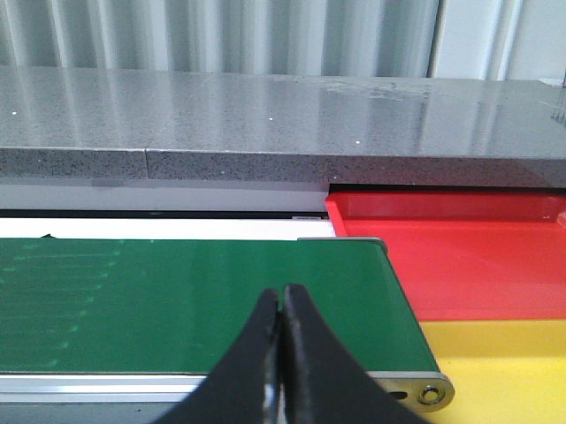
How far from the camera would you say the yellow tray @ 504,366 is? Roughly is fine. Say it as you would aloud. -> thirty-four centimetres
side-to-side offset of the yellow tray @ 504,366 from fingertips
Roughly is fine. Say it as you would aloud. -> seventeen centimetres right
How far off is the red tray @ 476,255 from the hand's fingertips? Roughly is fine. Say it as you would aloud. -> forty-three centimetres
